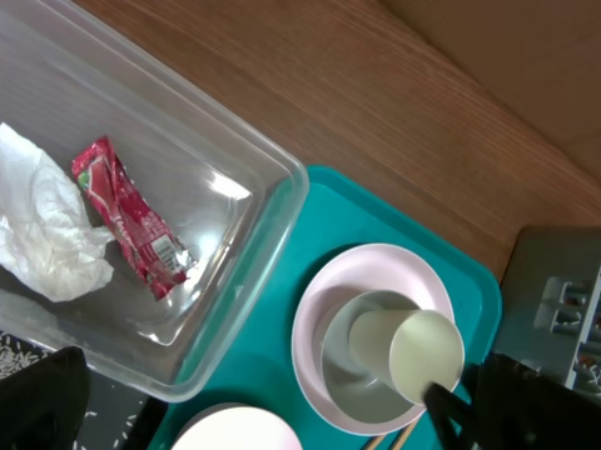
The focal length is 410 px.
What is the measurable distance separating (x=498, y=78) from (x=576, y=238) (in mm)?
202

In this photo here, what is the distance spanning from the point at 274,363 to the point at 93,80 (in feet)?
0.979

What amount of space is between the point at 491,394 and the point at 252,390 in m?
0.316

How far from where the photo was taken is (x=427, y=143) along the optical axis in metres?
0.469

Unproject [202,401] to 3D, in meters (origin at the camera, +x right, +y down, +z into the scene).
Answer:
(-0.087, 0.157, 0.355)

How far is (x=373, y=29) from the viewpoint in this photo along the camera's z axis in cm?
44.9

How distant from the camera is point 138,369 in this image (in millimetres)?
324

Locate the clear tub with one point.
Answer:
(261, 164)

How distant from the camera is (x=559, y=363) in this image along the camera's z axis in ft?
1.306

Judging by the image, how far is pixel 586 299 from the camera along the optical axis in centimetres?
40.7

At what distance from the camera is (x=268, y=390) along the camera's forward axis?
379 millimetres

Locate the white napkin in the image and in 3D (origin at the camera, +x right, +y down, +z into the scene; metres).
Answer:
(23, 225), at (-0.198, 0.000, 0.280)

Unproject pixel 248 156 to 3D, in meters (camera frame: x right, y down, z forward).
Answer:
(-0.044, -0.057, 0.342)

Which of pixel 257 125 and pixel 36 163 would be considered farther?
pixel 257 125

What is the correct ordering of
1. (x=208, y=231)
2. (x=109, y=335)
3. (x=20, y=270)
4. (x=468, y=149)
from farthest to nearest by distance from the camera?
1. (x=468, y=149)
2. (x=208, y=231)
3. (x=109, y=335)
4. (x=20, y=270)

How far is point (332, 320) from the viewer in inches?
15.12

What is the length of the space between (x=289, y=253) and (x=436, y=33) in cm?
30.6

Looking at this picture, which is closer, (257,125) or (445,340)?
(445,340)

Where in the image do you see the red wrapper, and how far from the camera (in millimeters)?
[128, 216], 325 millimeters

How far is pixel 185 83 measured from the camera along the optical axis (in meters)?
0.269
